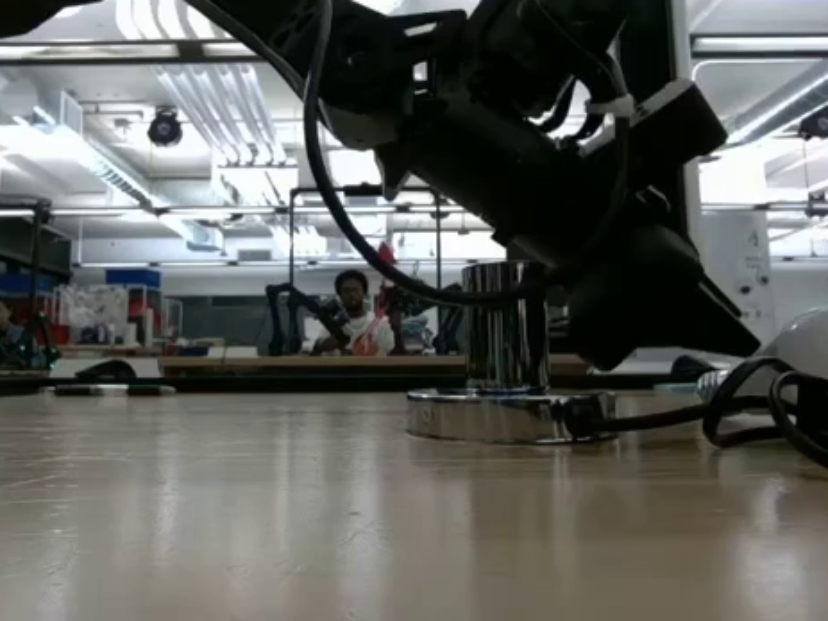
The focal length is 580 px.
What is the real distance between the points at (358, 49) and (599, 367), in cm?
19.5
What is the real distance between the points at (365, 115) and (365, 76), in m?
0.024
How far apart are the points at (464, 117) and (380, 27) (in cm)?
6.3
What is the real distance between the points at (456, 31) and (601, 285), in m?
0.148
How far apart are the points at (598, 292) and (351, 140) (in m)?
0.177
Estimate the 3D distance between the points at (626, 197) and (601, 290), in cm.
6.7
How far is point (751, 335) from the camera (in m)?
0.298
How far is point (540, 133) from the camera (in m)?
0.307
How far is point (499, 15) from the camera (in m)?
0.313
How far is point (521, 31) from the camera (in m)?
0.302
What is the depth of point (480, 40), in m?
0.309
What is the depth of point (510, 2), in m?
0.312
